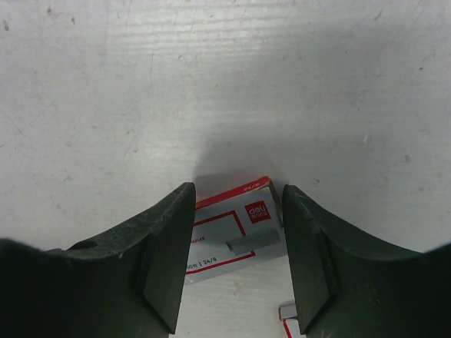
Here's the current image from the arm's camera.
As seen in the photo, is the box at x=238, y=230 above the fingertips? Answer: no
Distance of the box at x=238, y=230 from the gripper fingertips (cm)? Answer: 1.9cm
